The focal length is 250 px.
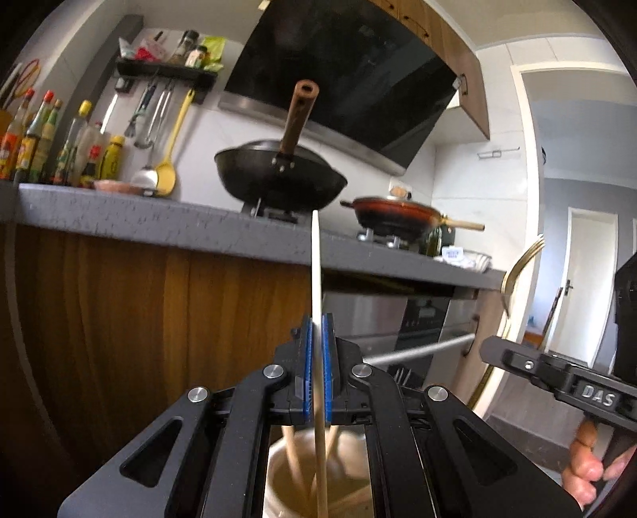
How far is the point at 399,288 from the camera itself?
20.64 inches

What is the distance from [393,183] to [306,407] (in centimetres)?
124.4

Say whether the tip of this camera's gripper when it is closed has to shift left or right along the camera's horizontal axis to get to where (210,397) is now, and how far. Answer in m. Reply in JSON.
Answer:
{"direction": "left", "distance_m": 0.035}

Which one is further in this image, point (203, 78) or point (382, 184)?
point (382, 184)

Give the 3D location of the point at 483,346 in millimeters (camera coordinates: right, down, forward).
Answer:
(111, 56, 131)

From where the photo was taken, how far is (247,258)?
0.957 ft

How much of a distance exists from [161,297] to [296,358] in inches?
9.16

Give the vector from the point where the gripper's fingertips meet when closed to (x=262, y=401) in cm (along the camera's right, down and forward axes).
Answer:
(-1.7, 0.7, -6.6)

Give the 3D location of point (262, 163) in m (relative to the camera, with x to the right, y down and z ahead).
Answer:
(-0.115, -0.204, 0.467)

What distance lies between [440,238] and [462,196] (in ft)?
1.227

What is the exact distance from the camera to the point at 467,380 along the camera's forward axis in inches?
31.76

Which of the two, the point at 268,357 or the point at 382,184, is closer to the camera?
the point at 268,357

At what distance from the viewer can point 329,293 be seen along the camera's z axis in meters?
0.363

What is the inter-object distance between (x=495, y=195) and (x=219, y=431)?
1367 mm

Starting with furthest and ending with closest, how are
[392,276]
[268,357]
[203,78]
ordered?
[203,78] → [392,276] → [268,357]

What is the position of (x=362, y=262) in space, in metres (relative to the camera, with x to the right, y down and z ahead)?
(0.064, -0.001, 0.349)

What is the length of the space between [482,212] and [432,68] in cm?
75.3

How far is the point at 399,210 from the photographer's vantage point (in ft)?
2.323

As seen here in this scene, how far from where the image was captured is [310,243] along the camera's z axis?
301mm

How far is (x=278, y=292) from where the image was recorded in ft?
1.054

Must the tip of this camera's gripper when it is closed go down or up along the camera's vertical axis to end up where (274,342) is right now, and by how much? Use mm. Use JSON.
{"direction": "down", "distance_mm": 77}

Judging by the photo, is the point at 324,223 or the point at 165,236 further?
the point at 324,223

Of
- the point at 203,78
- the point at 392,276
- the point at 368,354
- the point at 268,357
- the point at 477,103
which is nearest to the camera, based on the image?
the point at 268,357

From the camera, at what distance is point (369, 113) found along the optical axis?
845 mm

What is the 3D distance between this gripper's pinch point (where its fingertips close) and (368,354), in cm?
34.4

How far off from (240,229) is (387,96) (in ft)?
3.026

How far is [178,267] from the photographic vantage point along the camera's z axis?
9.83 inches
